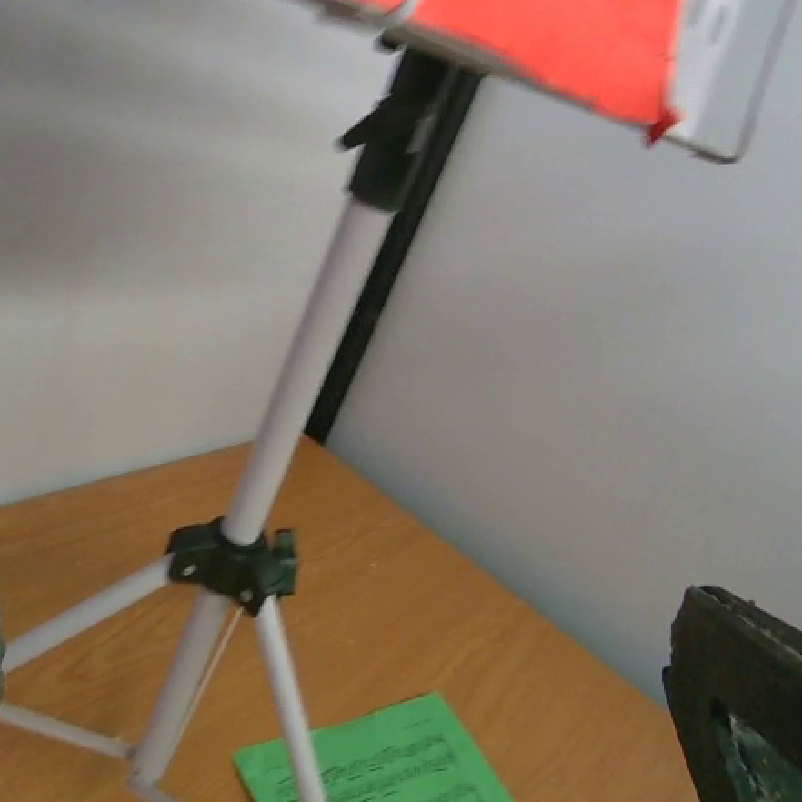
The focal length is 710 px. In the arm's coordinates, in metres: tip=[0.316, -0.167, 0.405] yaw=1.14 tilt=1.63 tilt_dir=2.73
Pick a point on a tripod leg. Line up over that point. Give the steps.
Tripod leg: pixel (277, 655)
Going straight down, the gripper lands: below the image
Error right in the image ≈ 0.041 m
Error up in the image ≈ 0.199 m
Image right, in the arm's axes = (cos(yaw), sin(yaw)) = (cos(1.14), sin(1.14)) = (0.418, 0.909)
Image up, in the arm's axes = (-sin(yaw), cos(yaw)) = (-0.909, 0.418)
Move = error right × image right + error up × image up = 0.041 × (0.418, 0.909) + 0.199 × (-0.909, 0.418) = (-0.164, 0.120) m
New position = tip + move = (0.316, -0.167) + (-0.164, 0.120) = (0.152, -0.047) m
Length of the move = √((-0.164)² + 0.120²) = 0.203 m
Lined up before moving (within 0.02 m)? 0.203 ≥ 0.02, so no
